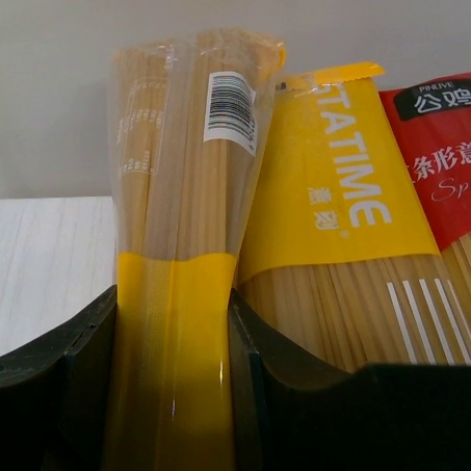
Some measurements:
Measured along the approach axis, the fingertips are short of the red white-lettered pack at pixel (x=461, y=174) by 2.1 inches.
Straight-line range from the fingertips to the yellow shelved pasta pack at pixel (x=320, y=215): 2.8 inches.
The side of the gripper that the red white-lettered pack at pixel (x=461, y=174) is on is the right.
